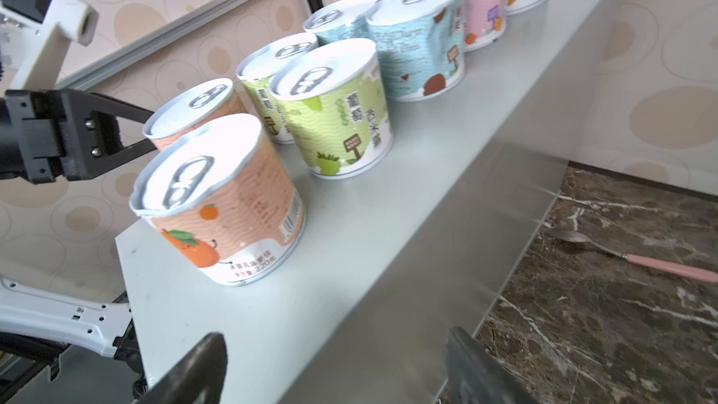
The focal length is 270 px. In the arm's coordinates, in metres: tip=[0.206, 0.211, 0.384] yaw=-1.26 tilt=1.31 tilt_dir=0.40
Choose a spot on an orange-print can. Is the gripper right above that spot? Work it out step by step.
Orange-print can: at (217, 196)
Going straight down, the gripper lands at: (353, 370)
Offset right in the picture ≈ -0.044 m
Offset up in the picture ≈ 0.054 m
Picture right, in the arm's axes = (cos(yaw), sin(yaw)) = (cos(-1.26), sin(-1.26)) = (0.306, -0.952)
Picture up, in the arm's axes = (-sin(yaw), cos(yaw)) = (0.952, 0.306)
Move = offset right × picture right + offset up × picture up = -0.044 × (0.306, -0.952) + 0.054 × (0.952, 0.306) = (0.038, 0.058) m
Target = tip + move = (0.206, 0.211) + (0.038, 0.058) = (0.244, 0.269) m
Length of the move = √(0.038² + 0.058²) = 0.069 m
Lined up (within 0.02 m)? 0.069 ≥ 0.02, so no
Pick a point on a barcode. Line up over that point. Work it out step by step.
Barcode: at (293, 216)
Going straight down, the gripper lands at: (353, 370)
Offset right in the picture ≈ -0.028 m
Offset up in the picture ≈ 0.075 m
Picture right, in the arm's axes = (cos(yaw), sin(yaw)) = (cos(-1.26), sin(-1.26)) = (0.306, -0.952)
Picture up, in the arm's axes = (-sin(yaw), cos(yaw)) = (0.952, 0.306)
Move = offset right × picture right + offset up × picture up = -0.028 × (0.306, -0.952) + 0.075 × (0.952, 0.306) = (0.063, 0.050) m
Target = tip + move = (0.206, 0.211) + (0.063, 0.050) = (0.269, 0.261) m
Length of the move = √(0.063² + 0.050²) = 0.080 m
Lined up already (within 0.02 m)? 0.080 ≥ 0.02, so no
